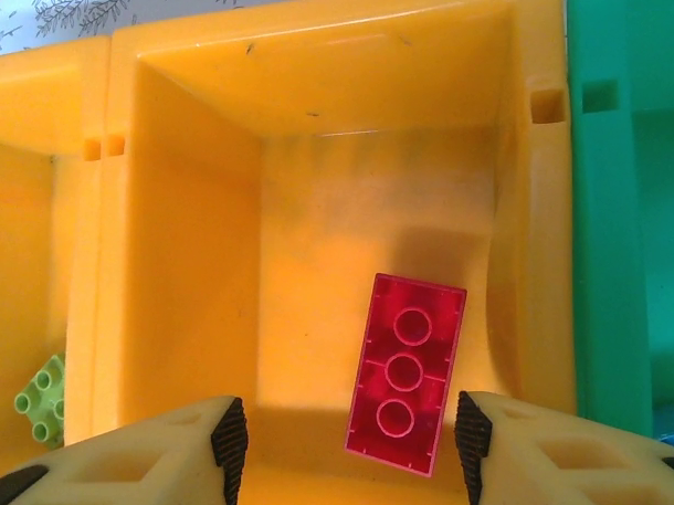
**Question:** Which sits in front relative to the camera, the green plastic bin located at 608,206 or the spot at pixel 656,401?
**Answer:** The green plastic bin located at 608,206

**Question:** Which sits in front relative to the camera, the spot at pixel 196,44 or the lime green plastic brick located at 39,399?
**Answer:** The spot at pixel 196,44

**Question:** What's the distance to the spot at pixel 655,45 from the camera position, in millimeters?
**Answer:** 109 mm

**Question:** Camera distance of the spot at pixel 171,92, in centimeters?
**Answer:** 13.5 cm

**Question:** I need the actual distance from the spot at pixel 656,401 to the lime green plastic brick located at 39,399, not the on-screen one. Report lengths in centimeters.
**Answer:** 24.9 cm

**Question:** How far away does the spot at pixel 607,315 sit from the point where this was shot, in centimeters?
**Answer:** 8.3 cm

